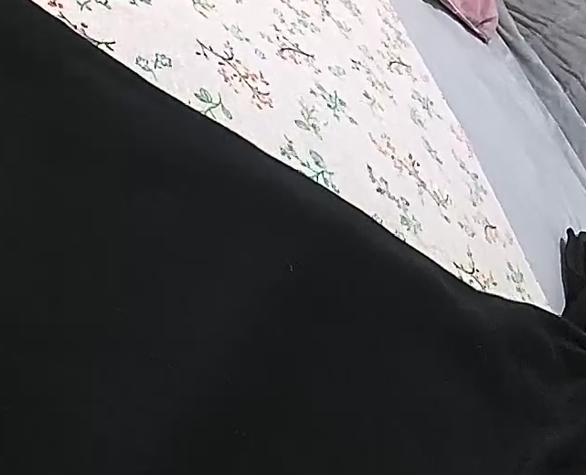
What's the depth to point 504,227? 54.1 cm.
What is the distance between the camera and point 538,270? 55.0 cm.
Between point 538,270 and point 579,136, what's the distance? 71.3 cm.
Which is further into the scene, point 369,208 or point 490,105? Point 490,105.
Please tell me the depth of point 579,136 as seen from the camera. 115.2 cm.
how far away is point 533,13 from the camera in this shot 133.0 cm.
